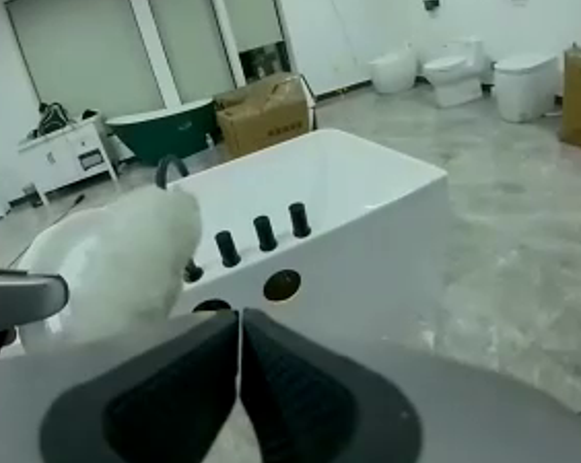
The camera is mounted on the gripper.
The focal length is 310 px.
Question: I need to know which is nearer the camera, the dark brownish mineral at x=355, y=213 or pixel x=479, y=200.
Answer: I can't answer that: there isn't a dark brownish mineral in the photo.

